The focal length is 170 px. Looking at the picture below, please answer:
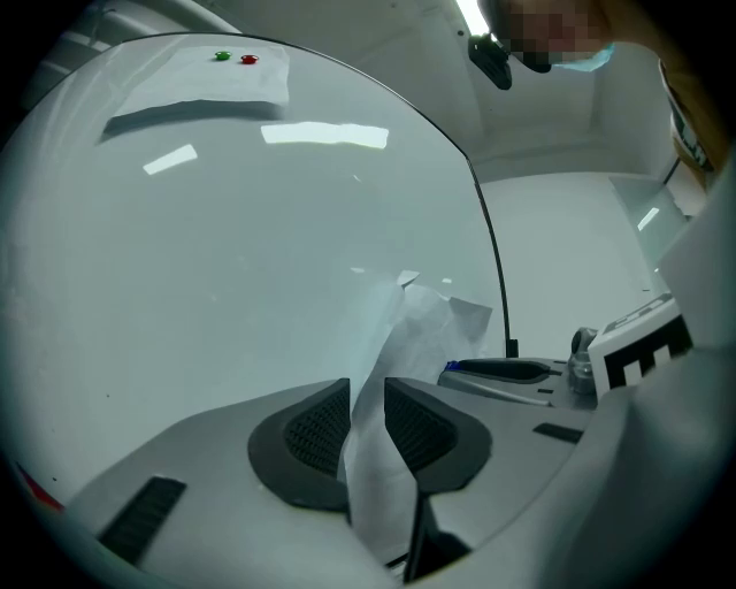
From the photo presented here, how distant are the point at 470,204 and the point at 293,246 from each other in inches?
14.79

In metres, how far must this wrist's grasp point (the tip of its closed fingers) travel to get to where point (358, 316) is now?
0.04

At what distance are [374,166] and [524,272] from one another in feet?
4.12

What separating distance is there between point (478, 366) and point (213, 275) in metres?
0.23

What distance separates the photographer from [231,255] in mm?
86

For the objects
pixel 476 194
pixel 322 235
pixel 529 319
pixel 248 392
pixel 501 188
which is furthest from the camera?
pixel 501 188

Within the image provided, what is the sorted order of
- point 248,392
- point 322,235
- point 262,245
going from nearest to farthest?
1. point 248,392
2. point 262,245
3. point 322,235

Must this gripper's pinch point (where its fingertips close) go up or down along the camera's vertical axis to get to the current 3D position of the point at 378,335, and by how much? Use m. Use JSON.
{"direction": "up", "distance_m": 0.022}

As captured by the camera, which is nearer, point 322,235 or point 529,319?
point 322,235

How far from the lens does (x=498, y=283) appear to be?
30.4 cm

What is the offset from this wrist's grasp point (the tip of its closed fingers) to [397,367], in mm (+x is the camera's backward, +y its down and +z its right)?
(-17, 4, 13)

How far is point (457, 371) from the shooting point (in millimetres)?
148

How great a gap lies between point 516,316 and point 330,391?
48.12 inches

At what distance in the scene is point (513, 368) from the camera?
5.34 inches

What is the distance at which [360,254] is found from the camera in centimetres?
13.6

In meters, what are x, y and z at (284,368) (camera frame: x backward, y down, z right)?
(-0.090, 0.044, -0.049)

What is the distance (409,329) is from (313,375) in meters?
0.08

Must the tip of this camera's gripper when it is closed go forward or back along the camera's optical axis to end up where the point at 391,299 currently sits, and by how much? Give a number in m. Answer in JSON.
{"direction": "forward", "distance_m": 0.031}

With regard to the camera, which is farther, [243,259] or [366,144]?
[366,144]

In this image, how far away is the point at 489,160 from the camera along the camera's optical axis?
1.33 m

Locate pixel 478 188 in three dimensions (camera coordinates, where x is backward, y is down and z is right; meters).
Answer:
(-0.393, -0.294, 0.305)

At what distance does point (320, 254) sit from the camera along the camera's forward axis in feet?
0.39

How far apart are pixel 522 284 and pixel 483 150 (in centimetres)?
167.6

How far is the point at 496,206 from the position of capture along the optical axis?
115.4 centimetres

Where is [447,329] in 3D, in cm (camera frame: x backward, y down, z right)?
(-17.0, 3.8, 8.2)

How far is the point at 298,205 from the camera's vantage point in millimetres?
115
